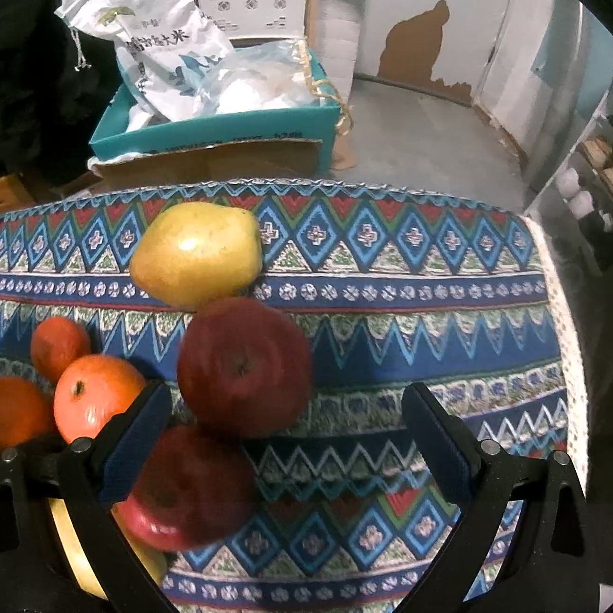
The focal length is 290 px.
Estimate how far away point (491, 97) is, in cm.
94.3
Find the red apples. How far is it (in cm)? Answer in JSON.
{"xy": [245, 368], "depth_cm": 12.0}
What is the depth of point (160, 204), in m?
0.20
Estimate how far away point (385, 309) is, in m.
0.19
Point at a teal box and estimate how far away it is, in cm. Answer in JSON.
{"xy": [215, 128], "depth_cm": 31.2}
